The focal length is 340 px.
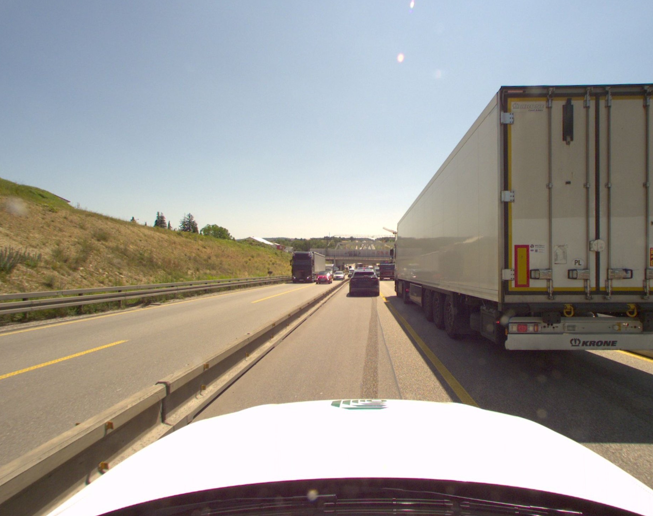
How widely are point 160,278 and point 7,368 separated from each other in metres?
22.7

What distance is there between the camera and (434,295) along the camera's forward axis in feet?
30.5

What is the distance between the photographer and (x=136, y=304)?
53.5 ft

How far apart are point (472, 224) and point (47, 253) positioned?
22.0 meters

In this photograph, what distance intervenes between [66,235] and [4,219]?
3.17 m

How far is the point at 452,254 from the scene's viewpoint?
6.92m

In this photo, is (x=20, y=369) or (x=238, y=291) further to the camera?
(x=238, y=291)

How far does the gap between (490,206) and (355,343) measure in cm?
381

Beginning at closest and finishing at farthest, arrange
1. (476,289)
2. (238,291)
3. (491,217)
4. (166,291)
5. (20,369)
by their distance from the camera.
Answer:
(20,369) < (491,217) < (476,289) < (166,291) < (238,291)

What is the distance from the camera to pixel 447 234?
24.0 feet

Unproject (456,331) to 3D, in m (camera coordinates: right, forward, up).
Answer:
(2.74, 6.87, -1.52)

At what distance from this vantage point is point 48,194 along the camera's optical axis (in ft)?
152

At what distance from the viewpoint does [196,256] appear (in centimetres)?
3541

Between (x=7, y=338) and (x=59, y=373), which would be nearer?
(x=7, y=338)

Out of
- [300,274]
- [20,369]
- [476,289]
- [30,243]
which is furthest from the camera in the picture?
[300,274]

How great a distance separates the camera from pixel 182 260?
32.9 meters

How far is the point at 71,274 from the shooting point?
18.9 meters

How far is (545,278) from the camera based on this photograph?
3.95 metres

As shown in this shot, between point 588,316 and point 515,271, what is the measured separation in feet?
8.54

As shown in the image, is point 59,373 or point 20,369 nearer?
point 20,369

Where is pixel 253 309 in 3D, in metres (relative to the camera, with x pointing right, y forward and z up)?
(-2.85, 14.05, -2.08)

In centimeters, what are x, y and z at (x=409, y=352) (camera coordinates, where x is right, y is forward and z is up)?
(159, 621, -174)

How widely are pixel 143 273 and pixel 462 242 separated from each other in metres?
23.6
